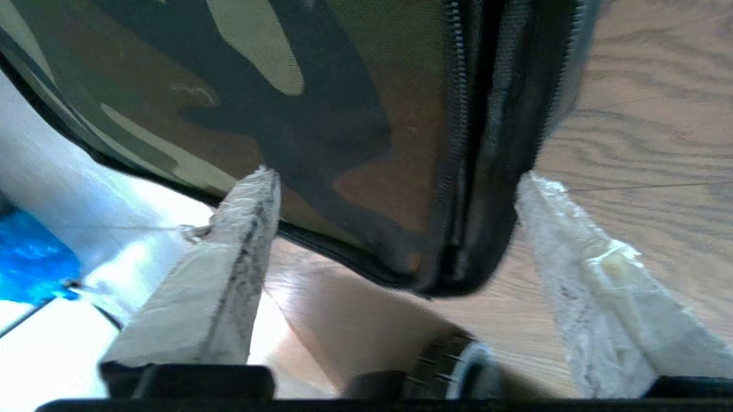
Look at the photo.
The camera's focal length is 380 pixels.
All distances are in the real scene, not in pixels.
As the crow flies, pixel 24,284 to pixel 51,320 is 45 cm.
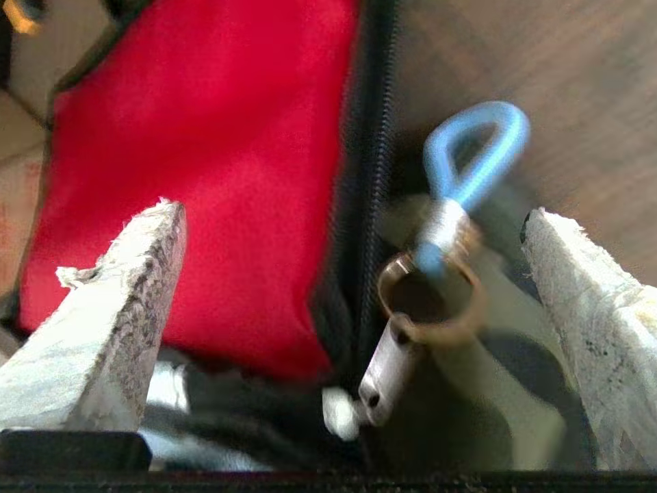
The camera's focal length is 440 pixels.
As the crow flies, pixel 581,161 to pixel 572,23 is 6 cm.
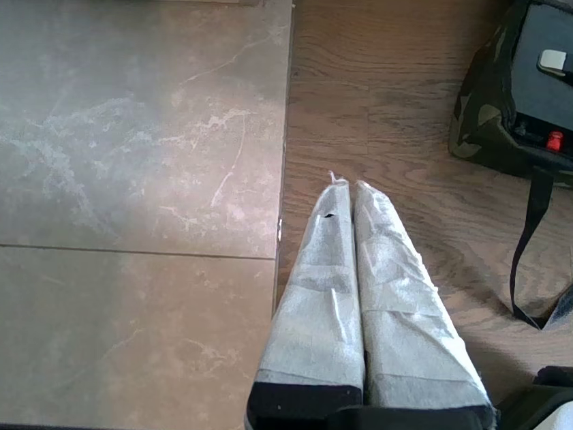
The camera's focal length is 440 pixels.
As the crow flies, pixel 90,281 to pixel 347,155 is 43 cm.
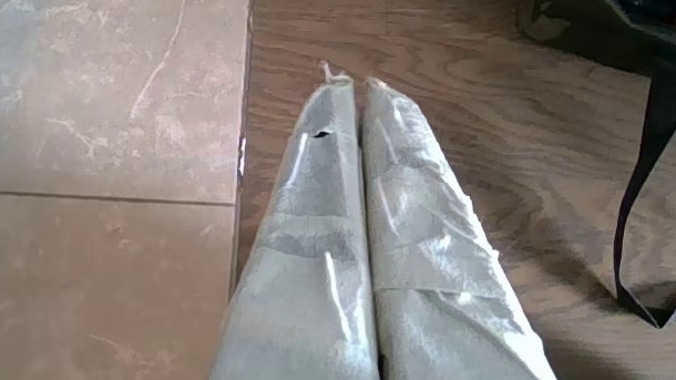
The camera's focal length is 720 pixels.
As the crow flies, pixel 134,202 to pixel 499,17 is 39 cm.
